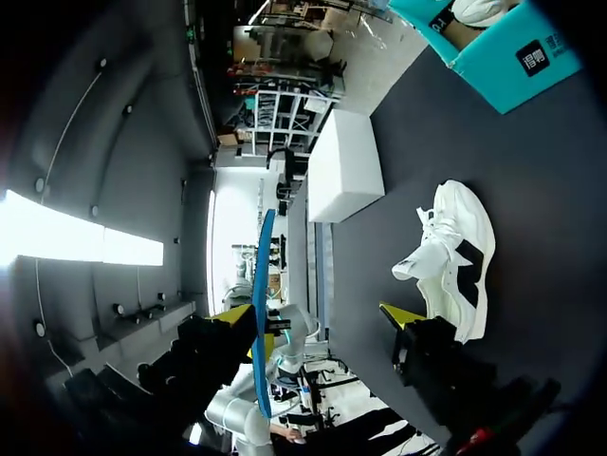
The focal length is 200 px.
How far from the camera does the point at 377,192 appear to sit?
550 mm

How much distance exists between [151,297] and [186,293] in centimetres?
127.5

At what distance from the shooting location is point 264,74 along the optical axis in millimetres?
2312

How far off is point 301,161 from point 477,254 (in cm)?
375.2

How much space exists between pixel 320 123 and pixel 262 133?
57.61 inches

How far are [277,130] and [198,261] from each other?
3.422m

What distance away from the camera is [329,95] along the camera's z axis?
273.9cm

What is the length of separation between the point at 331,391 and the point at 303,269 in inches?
127.98

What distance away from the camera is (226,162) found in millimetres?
4491

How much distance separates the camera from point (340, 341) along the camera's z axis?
2.875 ft

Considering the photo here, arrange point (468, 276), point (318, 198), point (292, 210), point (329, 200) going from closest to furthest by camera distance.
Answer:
1. point (468, 276)
2. point (329, 200)
3. point (318, 198)
4. point (292, 210)

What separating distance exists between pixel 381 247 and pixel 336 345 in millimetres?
650

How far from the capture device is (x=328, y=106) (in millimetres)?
3010

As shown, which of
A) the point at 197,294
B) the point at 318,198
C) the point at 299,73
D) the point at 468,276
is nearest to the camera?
the point at 468,276

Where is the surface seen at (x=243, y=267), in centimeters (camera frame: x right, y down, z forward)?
(-65.2, 29.4, 164.9)

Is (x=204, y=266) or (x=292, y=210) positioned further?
(x=204, y=266)

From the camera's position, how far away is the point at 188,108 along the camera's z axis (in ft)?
8.617

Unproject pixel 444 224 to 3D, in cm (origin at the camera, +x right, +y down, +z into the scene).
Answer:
(19.7, -1.4, 26.5)

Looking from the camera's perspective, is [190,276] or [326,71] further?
[190,276]

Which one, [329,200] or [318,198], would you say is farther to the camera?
[318,198]

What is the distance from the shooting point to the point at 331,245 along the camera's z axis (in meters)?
1.008

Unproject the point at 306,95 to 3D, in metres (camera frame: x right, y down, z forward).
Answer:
(-0.179, -2.281, 2.718)

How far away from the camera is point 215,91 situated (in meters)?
2.439
